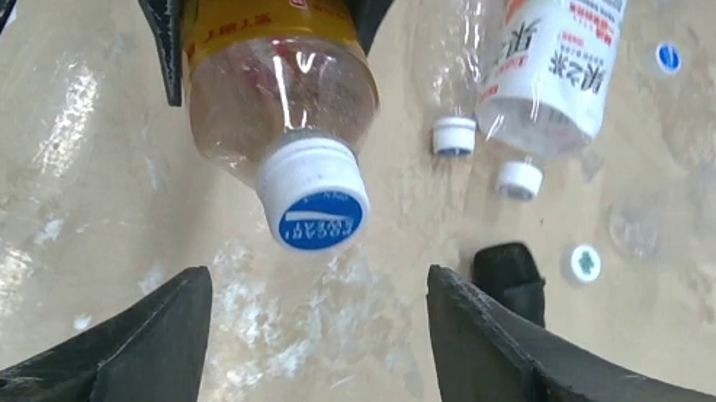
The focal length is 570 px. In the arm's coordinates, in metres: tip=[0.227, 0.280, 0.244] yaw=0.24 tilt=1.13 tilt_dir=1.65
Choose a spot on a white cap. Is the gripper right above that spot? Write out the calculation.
White cap: pixel (310, 185)
Spot straight below the gripper: (206, 319)
Error right in the image ≈ -0.003 m
Error up in the image ≈ 0.025 m
Image right, in the arm's axes = (cos(yaw), sin(yaw)) = (cos(0.24), sin(0.24)) = (0.971, 0.238)
Image up, in the arm's axes = (-sin(yaw), cos(yaw)) = (-0.238, 0.971)
Move = error right * image right + error up * image up = -0.003 * (0.971, 0.238) + 0.025 * (-0.238, 0.971) = (-0.009, 0.024) m
Target = tip + move = (0.227, 0.280) + (-0.009, 0.024) = (0.218, 0.304) m
Distance to move = sqrt((-0.009)^2 + 0.024^2) = 0.026 m
Lined up (within 0.02 m)? 0.026 >= 0.02, so no
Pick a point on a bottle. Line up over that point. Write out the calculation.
Bottle: pixel (281, 90)
Spot straight below the gripper: (206, 319)
Error right in the image ≈ -0.008 m, ignoring height (the point only appears right of the landing spot because of the viewpoint)
Error up in the image ≈ 0.057 m
Image right, in the arm's axes = (cos(yaw), sin(yaw)) = (cos(0.24), sin(0.24)) = (0.971, 0.238)
Image up, in the arm's axes = (-sin(yaw), cos(yaw)) = (-0.238, 0.971)
Move = error right * image right + error up * image up = -0.008 * (0.971, 0.238) + 0.057 * (-0.238, 0.971) = (-0.021, 0.053) m
Target = tip + move = (0.227, 0.280) + (-0.021, 0.053) = (0.206, 0.333) m
Distance to move = sqrt((-0.021)^2 + 0.053^2) = 0.057 m
Lined up to begin with (within 0.02 m)? 0.057 >= 0.02, so no
